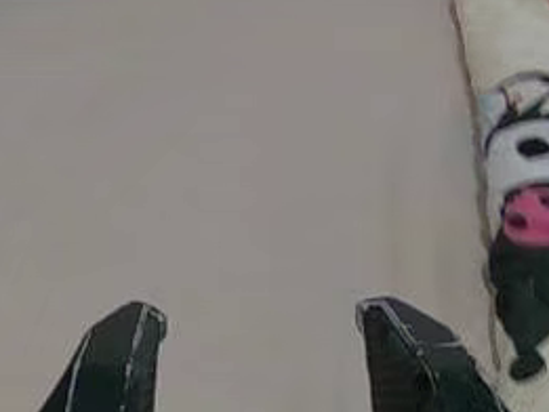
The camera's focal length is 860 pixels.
the point at <310, 32> vs the point at <419, 175> depth delta (inches):
8.0
distance from camera to the point at <341, 246> (inches):
21.5
Distance (the point at <425, 34>, the point at <503, 22>) (inches):
3.7
estimated depth of the point at <503, 22> (inches):
28.7
the point at <198, 291> range from camera (inches):
20.1
3D distance between the point at <198, 291> and the point at <491, 406> (inches):
17.1
the point at <425, 34> z distance from camera (inches):
31.8
camera range to the point at <491, 406> (inches):
3.3
